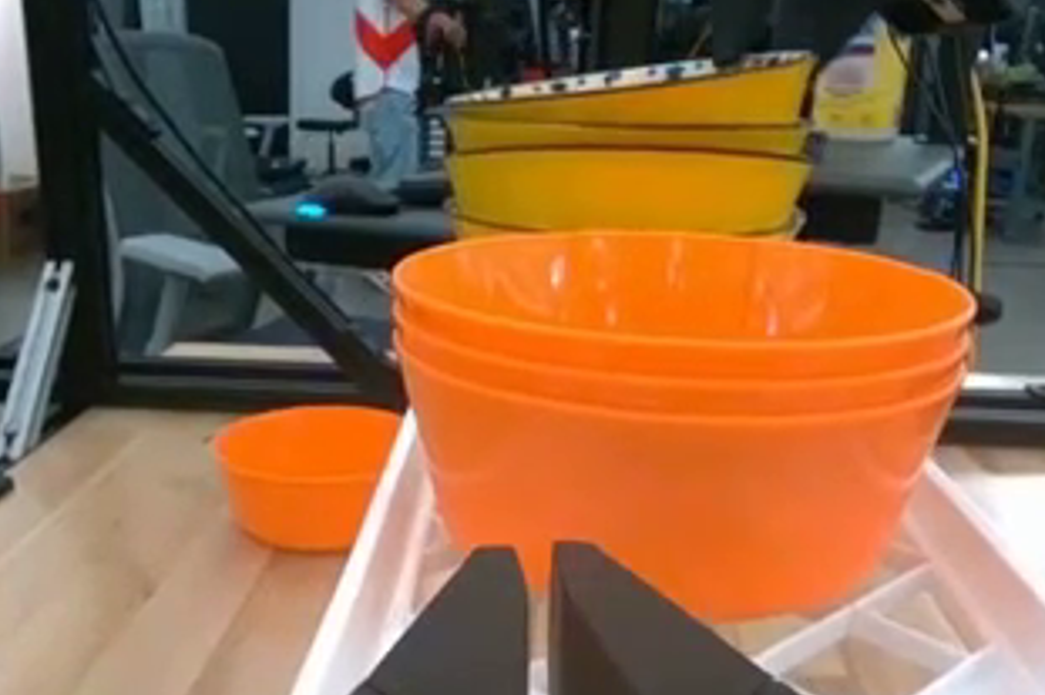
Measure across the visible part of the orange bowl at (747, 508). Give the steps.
Real size ≈ 8.5 cm
Edges: (435, 482), (902, 505)
Size in pixels = √((902 − 435)² + (505 − 482)²) = 468 px
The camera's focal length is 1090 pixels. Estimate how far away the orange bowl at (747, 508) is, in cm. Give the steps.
Depth = focal length × real size / size in pixels = 1090 × 8.5 / 468 = 19.8 cm
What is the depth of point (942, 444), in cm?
74.0
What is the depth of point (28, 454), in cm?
70.6
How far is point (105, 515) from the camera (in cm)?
61.6
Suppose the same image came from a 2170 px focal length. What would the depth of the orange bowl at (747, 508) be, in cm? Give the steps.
Depth = focal length × real size / size in pixels = 2170 × 8.5 / 468 = 39.4 cm
